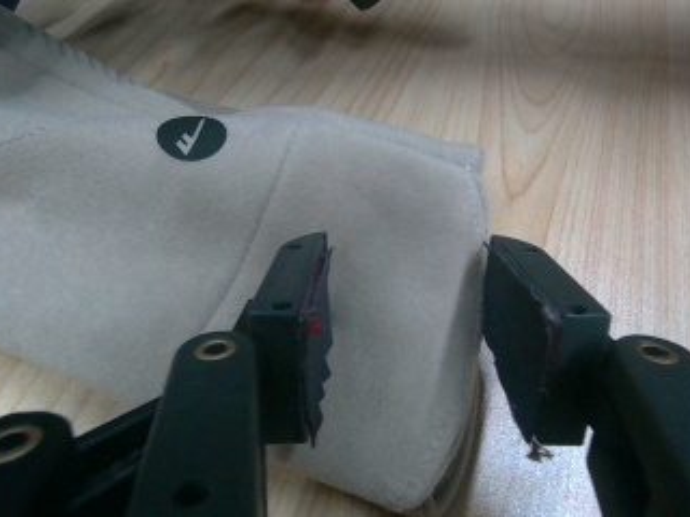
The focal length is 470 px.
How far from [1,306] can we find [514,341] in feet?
0.36

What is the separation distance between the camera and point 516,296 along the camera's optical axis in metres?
0.08

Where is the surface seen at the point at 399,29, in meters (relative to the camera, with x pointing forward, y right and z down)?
(0.185, 0.022, -0.092)

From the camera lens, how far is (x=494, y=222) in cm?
13.4

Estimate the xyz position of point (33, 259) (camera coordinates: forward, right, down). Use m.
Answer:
(0.109, -0.072, 0.000)

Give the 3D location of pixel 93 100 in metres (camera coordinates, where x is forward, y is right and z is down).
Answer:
(0.146, -0.077, -0.049)

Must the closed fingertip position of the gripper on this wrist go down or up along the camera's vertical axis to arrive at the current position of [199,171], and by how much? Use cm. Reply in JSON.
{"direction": "up", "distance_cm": 2.8}

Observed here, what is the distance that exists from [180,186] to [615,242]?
0.12 metres

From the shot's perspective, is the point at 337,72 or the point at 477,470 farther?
the point at 337,72

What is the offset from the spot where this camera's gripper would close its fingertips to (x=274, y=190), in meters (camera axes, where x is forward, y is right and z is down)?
(0.001, -0.032, -0.023)

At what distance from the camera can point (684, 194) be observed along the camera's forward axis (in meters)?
0.14

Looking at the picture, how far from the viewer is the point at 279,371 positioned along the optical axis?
7.0cm

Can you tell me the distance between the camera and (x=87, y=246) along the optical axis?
0.364 feet

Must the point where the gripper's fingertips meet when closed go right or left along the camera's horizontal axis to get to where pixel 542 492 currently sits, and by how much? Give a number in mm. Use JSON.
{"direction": "right", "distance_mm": 26}

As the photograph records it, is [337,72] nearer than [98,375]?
No

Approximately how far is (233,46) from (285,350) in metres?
0.15

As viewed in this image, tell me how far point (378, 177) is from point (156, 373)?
0.07 metres

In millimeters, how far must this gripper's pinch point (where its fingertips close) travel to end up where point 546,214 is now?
54

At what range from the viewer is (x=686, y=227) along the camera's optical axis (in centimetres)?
13.4

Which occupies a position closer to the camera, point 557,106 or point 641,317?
point 641,317

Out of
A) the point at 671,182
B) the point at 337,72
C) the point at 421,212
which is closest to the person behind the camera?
the point at 421,212

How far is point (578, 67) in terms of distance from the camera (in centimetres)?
17.4

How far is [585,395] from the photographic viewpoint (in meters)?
0.07

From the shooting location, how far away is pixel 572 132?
0.15m

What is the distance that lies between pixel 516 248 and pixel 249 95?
113 millimetres

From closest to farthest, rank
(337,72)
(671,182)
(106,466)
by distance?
(106,466) < (671,182) < (337,72)

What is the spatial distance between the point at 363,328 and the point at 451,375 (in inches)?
0.79
